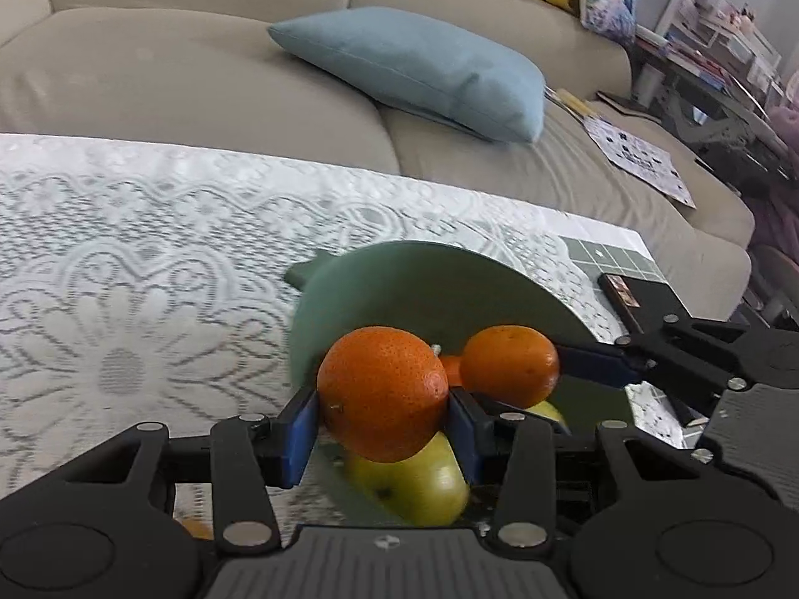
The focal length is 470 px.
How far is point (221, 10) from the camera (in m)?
0.912
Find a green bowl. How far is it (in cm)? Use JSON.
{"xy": [444, 293], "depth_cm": 30.7}
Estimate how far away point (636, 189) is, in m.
0.827
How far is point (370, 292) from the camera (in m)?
0.279
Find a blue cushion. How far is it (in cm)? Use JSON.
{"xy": [434, 69], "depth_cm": 63.8}
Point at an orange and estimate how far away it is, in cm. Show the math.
Location: (382, 381)
Edge pixels: (371, 460), (391, 328)
Size in pixels = √((391 - 371)² + (460 - 328)²) = 134 px
Physical size ≈ 4.2 cm
Distance from the camera = focal length · physical size / size in pixels = 470 · 4.2 / 134 = 14.7 cm
